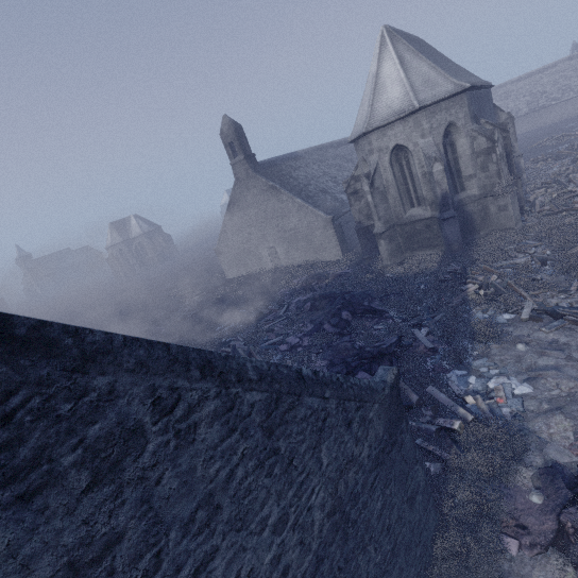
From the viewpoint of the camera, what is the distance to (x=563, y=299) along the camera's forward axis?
1091 centimetres

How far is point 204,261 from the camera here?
52924 millimetres

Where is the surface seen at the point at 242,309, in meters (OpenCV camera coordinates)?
(-3.12, 1.38, 22.86)

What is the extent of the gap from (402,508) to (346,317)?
32.5ft

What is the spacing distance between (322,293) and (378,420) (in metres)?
13.1

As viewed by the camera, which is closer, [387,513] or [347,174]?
[387,513]

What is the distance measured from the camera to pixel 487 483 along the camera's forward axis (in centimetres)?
645

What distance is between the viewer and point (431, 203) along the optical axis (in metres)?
18.0

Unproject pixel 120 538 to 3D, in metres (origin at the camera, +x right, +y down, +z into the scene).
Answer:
(-1.16, 1.71, 2.35)

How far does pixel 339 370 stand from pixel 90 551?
9467mm

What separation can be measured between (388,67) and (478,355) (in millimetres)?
15295

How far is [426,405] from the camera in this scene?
8.74 m

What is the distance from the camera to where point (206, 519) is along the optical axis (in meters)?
2.84

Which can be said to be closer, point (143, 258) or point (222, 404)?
point (222, 404)

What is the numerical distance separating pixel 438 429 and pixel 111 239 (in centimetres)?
7769

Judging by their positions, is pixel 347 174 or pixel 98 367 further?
pixel 347 174

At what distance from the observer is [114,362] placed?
7.88 ft

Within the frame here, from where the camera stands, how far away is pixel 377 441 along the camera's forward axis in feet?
16.0

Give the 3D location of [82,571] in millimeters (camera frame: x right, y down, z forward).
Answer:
(-1311, 1786, 2177)

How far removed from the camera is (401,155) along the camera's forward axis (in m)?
18.0

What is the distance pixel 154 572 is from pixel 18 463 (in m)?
1.31

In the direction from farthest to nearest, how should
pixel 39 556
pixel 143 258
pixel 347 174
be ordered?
1. pixel 143 258
2. pixel 347 174
3. pixel 39 556

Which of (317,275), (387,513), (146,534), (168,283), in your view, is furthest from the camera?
(168,283)
